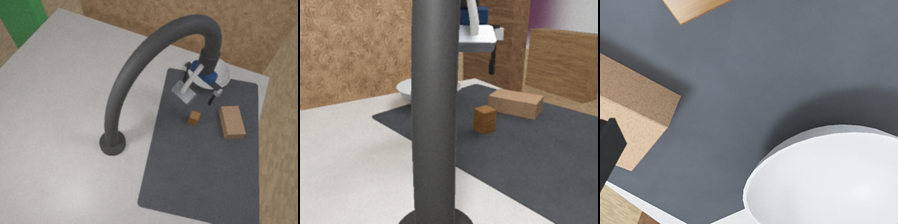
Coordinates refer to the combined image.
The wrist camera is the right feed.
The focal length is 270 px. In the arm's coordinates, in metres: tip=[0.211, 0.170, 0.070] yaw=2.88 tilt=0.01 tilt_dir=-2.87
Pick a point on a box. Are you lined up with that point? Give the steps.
Box: at (624, 102)
Where the gripper would land: (770, 12)
Offset right in the picture ≈ -0.101 m
Offset up in the picture ≈ -0.050 m
Picture right, in the arm's axes = (cos(yaw), sin(yaw)) = (cos(2.88), sin(2.88)) = (-0.966, 0.259)
Picture up, in the arm's axes = (-sin(yaw), cos(yaw)) = (-0.259, -0.966)
Move = offset right × picture right + offset up × picture up = -0.101 × (-0.966, 0.259) + (-0.050) × (-0.259, -0.966) = (0.111, 0.022) m
Goal = tip + move = (0.211, 0.170) + (0.111, 0.022) = (0.322, 0.192) m
Distance to move = √(0.111² + 0.022²) = 0.113 m
Lined up (within 0.02 m)? 0.113 ≥ 0.02, so no
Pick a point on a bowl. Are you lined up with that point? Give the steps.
Bowl: at (838, 179)
Where the gripper would land: (770, 12)
Offset right in the picture ≈ 0.071 m
Offset up in the picture ≈ -0.187 m
Picture right, in the arm's axes = (cos(yaw), sin(yaw)) = (cos(2.88), sin(2.88)) = (-0.966, 0.259)
Picture up, in the arm's axes = (-sin(yaw), cos(yaw)) = (-0.259, -0.966)
Move = offset right × picture right + offset up × picture up = 0.071 × (-0.966, 0.259) + (-0.187) × (-0.259, -0.966) = (-0.020, 0.199) m
Goal = tip + move = (0.211, 0.170) + (-0.020, 0.199) = (0.191, 0.369) m
Distance to move = √((-0.020)² + 0.199²) = 0.200 m
Lined up (within 0.02 m)? 0.200 ≥ 0.02, so no
